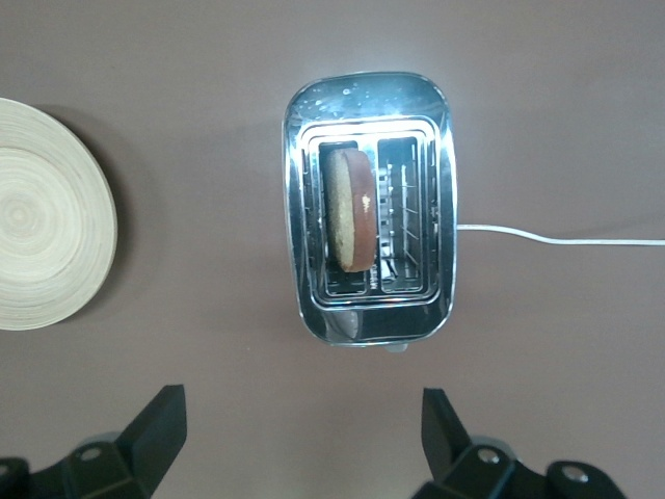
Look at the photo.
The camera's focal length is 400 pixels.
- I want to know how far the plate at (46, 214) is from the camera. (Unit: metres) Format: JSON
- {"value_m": 0.526}
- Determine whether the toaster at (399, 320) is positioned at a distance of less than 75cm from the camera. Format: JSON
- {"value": true}
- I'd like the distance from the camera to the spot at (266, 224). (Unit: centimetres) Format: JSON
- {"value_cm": 54.8}
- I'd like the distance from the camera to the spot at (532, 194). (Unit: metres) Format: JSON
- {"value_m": 0.533}
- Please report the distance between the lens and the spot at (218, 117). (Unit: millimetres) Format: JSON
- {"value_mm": 527}
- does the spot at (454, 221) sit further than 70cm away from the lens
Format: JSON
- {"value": false}
